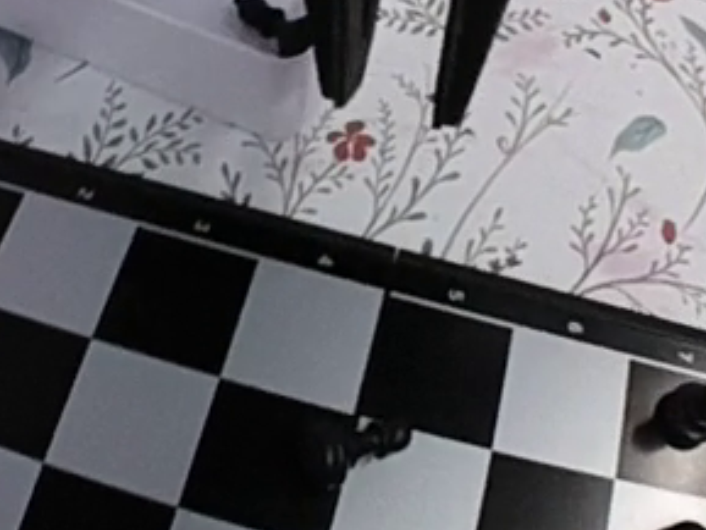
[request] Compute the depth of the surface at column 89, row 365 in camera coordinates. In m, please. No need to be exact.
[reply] 0.18 m
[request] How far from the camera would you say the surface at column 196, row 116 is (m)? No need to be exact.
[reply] 0.24 m
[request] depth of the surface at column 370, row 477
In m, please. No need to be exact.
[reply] 0.18 m
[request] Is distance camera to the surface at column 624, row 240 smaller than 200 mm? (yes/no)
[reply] no
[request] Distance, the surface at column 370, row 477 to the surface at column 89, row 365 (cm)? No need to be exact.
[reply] 7 cm
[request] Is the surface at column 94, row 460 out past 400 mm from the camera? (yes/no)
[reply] no
